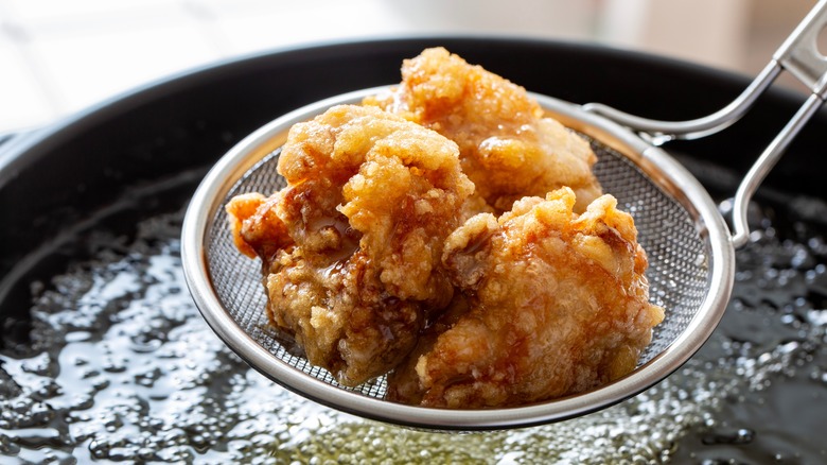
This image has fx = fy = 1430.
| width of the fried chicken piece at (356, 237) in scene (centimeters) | 4.5 |
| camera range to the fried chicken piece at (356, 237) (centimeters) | 30.9 |
